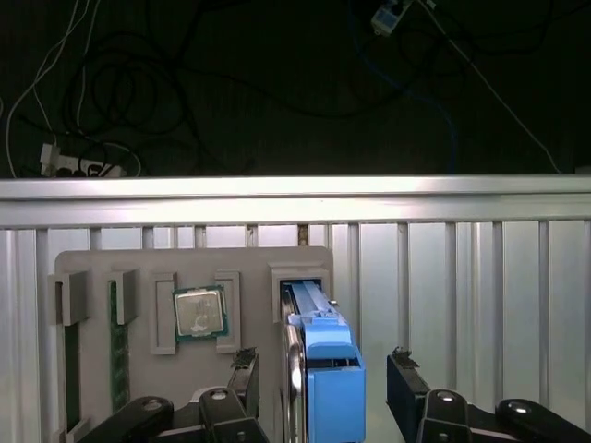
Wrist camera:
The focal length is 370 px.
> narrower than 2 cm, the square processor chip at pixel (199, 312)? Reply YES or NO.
NO
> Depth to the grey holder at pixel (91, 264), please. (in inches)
10.4 in
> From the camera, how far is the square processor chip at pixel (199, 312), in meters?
0.260 m
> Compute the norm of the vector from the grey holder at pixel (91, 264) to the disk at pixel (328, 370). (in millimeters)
212 mm
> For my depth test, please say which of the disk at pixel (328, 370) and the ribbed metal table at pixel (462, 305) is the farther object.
the ribbed metal table
